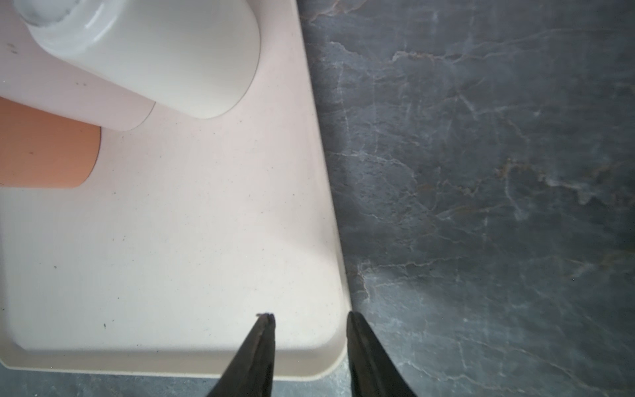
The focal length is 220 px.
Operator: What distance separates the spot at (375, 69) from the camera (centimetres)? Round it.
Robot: 13 centimetres, roughly.
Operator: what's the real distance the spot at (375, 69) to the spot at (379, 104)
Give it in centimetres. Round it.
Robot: About 2 centimetres apart.
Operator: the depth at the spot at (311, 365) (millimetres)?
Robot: Estimated at 137 millimetres.
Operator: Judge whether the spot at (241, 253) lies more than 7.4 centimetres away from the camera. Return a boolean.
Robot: true
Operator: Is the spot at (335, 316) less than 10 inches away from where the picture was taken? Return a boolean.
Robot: true
